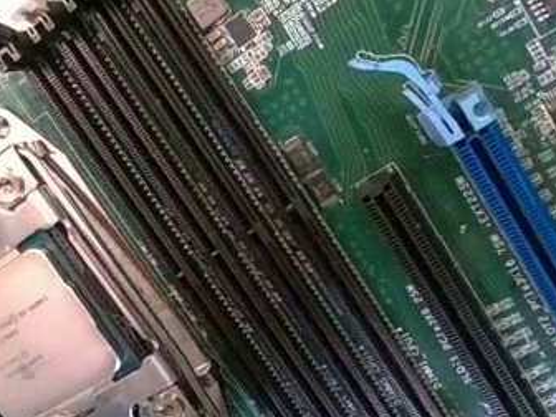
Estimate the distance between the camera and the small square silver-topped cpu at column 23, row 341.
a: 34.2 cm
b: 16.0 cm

b: 16.0 cm

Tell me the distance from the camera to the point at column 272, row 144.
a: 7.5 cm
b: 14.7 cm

b: 14.7 cm

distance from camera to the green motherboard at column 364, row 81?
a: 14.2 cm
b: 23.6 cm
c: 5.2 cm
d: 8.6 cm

a: 14.2 cm

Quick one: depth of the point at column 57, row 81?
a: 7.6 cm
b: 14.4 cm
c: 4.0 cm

b: 14.4 cm

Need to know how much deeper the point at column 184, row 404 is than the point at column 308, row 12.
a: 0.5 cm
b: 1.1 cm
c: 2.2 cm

c: 2.2 cm

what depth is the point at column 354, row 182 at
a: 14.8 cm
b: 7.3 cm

a: 14.8 cm

